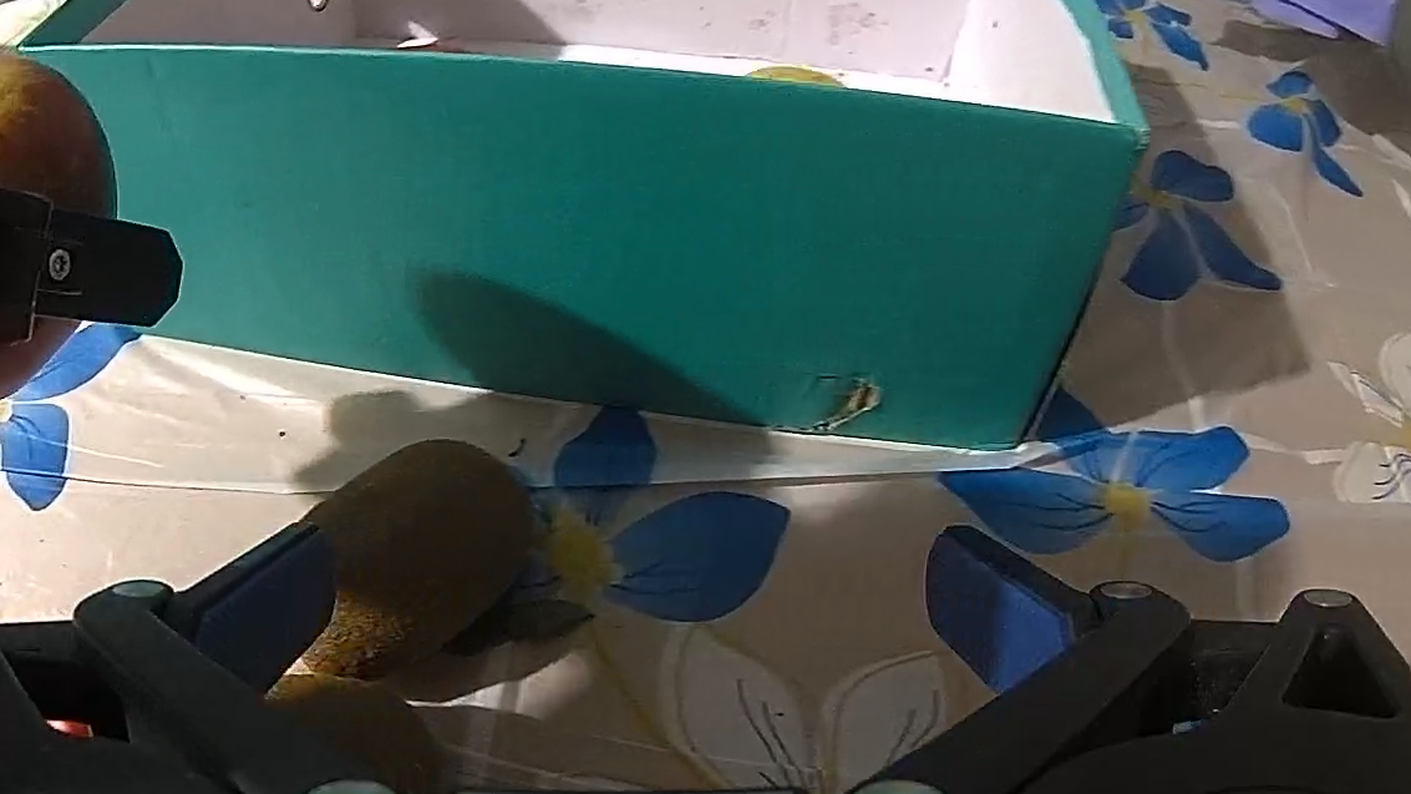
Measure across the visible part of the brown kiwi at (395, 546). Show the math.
Real size ≈ 4.1 cm
Edge pixels: (350, 481), (458, 637)
Size in the image = sqrt((458 - 350)^2 + (637 - 481)^2) = 190 px
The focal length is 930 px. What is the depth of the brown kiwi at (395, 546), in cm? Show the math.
Distance = focal length * real size / size in the image = 930 * 4.1 / 190 = 20.1 cm
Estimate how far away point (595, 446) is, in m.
0.250
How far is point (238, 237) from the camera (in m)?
0.238
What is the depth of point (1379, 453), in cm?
23.6
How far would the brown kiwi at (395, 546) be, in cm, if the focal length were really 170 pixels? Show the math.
Distance = focal length * real size / size in the image = 170 * 4.1 / 190 = 3.7 cm
